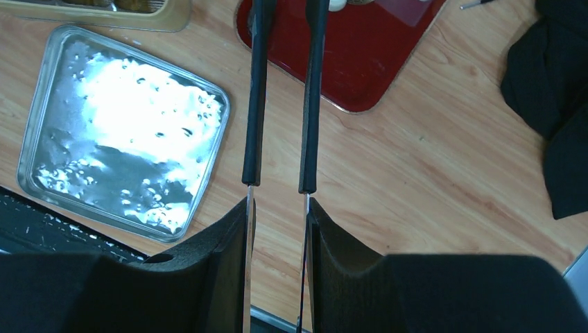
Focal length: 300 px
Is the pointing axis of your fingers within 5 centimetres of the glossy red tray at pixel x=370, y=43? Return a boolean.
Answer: False
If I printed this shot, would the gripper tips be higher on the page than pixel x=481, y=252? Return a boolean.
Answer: True.
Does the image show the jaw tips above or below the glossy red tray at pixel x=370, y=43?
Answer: In the image, the jaw tips are below the glossy red tray at pixel x=370, y=43.
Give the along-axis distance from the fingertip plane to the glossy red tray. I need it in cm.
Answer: Along the tool axis, the glossy red tray sits beyond the tool tip by 21.5 centimetres.
